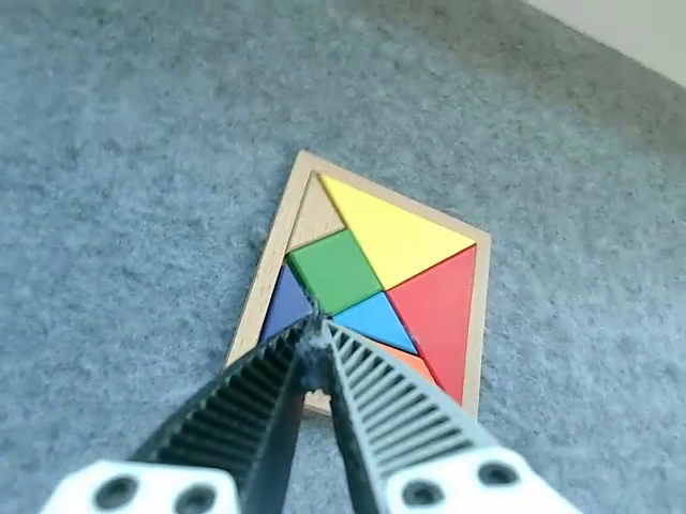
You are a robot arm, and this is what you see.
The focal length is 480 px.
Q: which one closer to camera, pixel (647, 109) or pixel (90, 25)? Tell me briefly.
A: Pixel (90, 25) is nearer.
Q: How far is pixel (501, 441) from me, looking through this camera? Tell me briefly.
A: The camera is 0.238 m from pixel (501, 441).
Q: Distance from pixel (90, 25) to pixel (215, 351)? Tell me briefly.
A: Estimated: 0.170 m.
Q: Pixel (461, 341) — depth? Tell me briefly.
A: Estimated at 0.241 m.
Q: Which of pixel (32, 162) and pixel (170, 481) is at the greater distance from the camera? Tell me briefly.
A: Farther: pixel (32, 162)
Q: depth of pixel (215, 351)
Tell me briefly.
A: I'd estimate 0.201 m.
